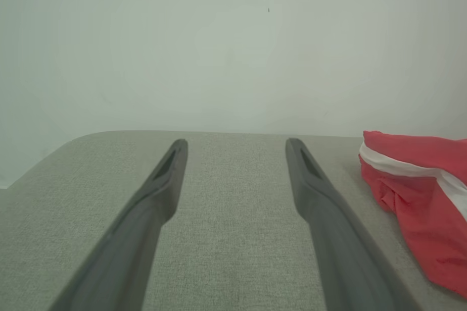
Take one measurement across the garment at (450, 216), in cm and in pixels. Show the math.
True size ≈ 14.1 cm
Opposite edges: (446, 288), (456, 140)
Size in the image = sqrt((456 - 446)^2 + (288 - 140)^2) = 148 px
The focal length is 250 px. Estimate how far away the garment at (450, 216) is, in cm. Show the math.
Depth = focal length * true size / size in the image = 250 * 14.1 / 148 = 23.8 cm
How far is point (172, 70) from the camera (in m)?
0.61
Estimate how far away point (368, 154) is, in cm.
32.8
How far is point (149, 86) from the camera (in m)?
0.62
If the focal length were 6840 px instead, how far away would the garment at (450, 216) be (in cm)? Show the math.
Depth = focal length * true size / size in the image = 6840 * 14.1 / 148 = 651.6 cm
